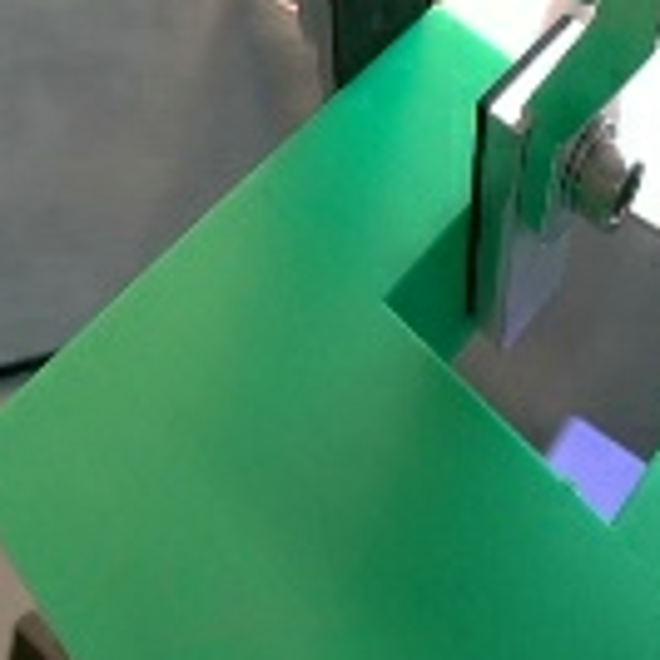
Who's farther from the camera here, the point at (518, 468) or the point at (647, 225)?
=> In terms of distance to the camera, between the point at (518, 468) and the point at (647, 225) the larger belongs to the point at (647, 225).
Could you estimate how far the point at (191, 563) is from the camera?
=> Along the camera's viewing axis, the point at (191, 563) is 100 mm out.
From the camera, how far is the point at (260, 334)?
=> The range from the camera to the point at (260, 334) is 114 mm.
